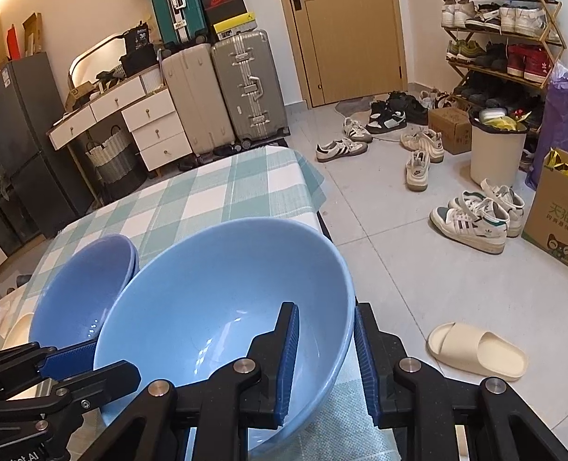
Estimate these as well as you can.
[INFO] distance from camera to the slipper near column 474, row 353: 0.554 meters
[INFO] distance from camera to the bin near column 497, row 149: 0.903 meters
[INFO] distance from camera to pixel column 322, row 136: 1.868 meters
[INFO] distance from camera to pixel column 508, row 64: 0.901 meters
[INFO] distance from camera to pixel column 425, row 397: 0.057 meters
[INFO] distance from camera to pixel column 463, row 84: 1.409 meters
